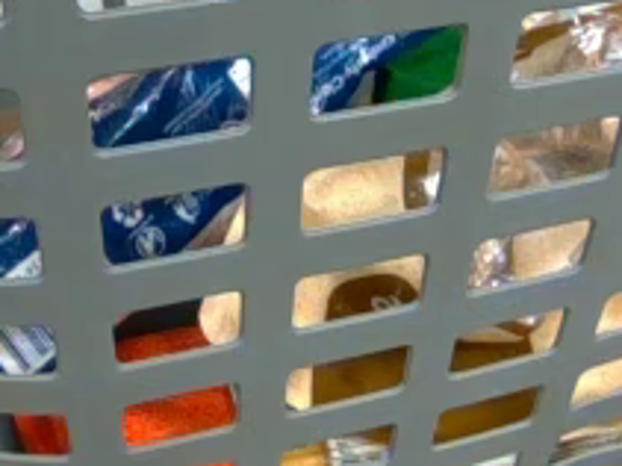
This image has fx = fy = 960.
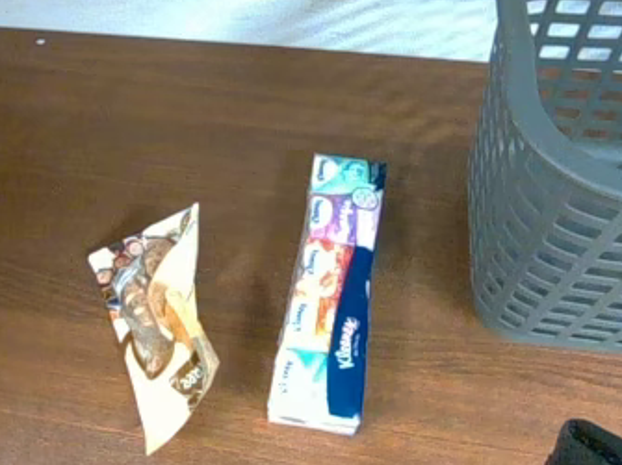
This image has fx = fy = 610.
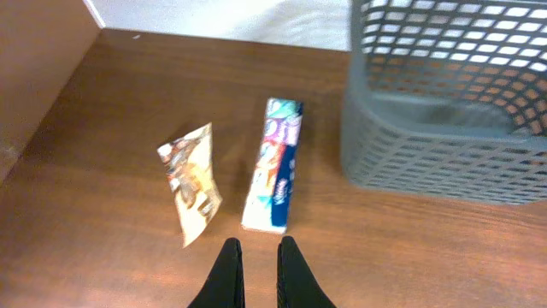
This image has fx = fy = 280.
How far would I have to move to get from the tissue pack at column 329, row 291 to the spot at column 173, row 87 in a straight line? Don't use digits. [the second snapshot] Thirty-seven centimetres.
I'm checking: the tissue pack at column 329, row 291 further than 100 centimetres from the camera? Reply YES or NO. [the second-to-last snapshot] NO.
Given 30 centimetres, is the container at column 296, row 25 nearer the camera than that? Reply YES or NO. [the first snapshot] YES.
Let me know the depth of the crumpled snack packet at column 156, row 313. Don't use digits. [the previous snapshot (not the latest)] Fifty-one centimetres.
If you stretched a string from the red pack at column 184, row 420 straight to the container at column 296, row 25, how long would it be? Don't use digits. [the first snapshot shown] Nine centimetres.
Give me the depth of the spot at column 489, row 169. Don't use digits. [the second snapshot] Fifty centimetres.
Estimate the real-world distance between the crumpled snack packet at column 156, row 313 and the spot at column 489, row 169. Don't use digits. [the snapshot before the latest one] Thirty centimetres.
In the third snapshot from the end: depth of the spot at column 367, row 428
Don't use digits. Twenty-one centimetres.
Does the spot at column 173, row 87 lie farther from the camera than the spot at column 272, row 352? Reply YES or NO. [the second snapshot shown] YES.
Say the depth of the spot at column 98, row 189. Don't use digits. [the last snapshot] Fifty-four centimetres.
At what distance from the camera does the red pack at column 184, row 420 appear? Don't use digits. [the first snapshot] Nineteen centimetres.
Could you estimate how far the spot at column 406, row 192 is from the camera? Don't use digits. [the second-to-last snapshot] Sixty-six centimetres.
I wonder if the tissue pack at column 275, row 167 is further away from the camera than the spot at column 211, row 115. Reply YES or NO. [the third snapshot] NO.
